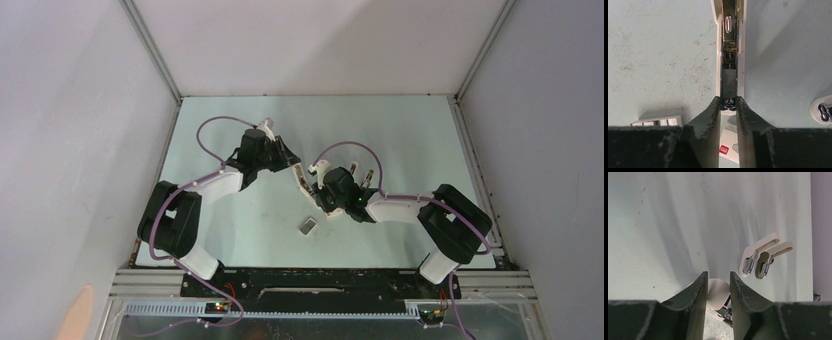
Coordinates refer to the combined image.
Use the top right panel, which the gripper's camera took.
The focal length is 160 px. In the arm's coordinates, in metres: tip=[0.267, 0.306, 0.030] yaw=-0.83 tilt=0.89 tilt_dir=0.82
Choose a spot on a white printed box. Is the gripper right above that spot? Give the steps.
White printed box: pixel (730, 145)
Going straight down, the gripper lands at: (728, 100)
Error right in the image: about 0.001 m
Error up in the image: about -0.047 m
Image right, in the arm's axes = (cos(yaw), sin(yaw)) = (cos(-0.83), sin(-0.83)) = (0.675, -0.738)
Image up, in the arm's axes = (-sin(yaw), cos(yaw)) = (0.738, 0.675)
Move = error right * image right + error up * image up = 0.001 * (0.675, -0.738) + (-0.047) * (0.738, 0.675) = (-0.034, -0.032) m
Goal = tip + move = (0.267, 0.306) + (-0.034, -0.032) = (0.233, 0.274) m
Distance to move = sqrt((-0.034)^2 + (-0.032)^2) = 0.047 m
Lined up (within 0.02 m)? 0.047 >= 0.02, so no
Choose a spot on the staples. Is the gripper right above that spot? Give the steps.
Staples: pixel (656, 121)
Going straight down, the gripper lands at: (728, 100)
Error right in the image: about -0.082 m
Error up in the image: about -0.026 m
Image right, in the arm's axes = (cos(yaw), sin(yaw)) = (cos(-0.83), sin(-0.83)) = (0.675, -0.738)
Image up, in the arm's axes = (-sin(yaw), cos(yaw)) = (0.738, 0.675)
Move = error right * image right + error up * image up = -0.082 * (0.675, -0.738) + (-0.026) * (0.738, 0.675) = (-0.075, 0.043) m
Goal = tip + move = (0.267, 0.306) + (-0.075, 0.043) = (0.192, 0.349) m
Distance to move = sqrt((-0.075)^2 + 0.043^2) = 0.086 m
Lined up (within 0.02 m)? 0.086 >= 0.02, so no
